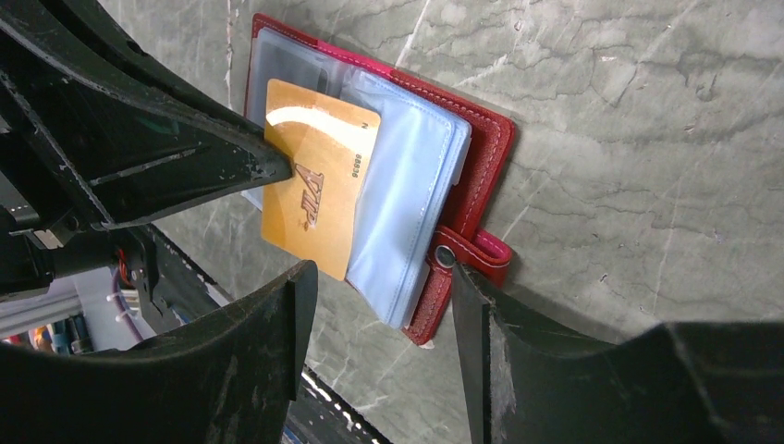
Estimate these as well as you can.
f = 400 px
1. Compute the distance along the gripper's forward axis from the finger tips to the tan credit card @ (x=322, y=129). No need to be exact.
6 cm.
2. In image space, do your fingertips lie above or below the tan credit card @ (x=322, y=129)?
Below.
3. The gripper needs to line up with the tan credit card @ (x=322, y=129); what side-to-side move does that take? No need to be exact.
Left: 3 cm.
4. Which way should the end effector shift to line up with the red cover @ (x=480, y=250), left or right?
Right.
